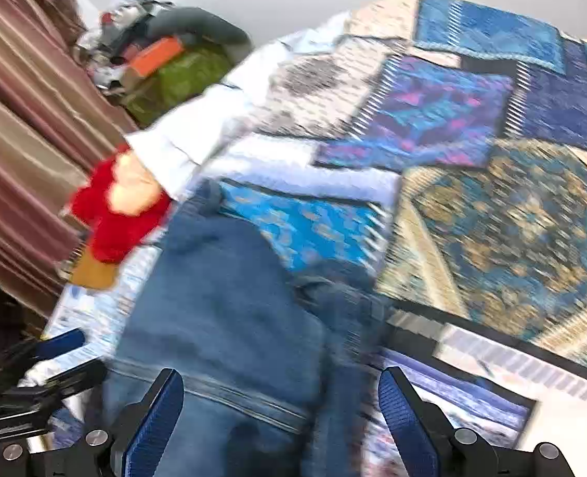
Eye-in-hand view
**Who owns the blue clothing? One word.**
Unknown

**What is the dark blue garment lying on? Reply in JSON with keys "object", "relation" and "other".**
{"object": "dark blue garment", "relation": "on", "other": "patchwork-patterned cloth"}

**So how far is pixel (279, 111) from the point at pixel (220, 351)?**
39.7 centimeters.

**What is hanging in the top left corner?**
It looks like a reddish-brown striped curtain.

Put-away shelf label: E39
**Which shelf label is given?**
The shelf label given is E39.

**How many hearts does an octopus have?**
An octopus has three hearts.

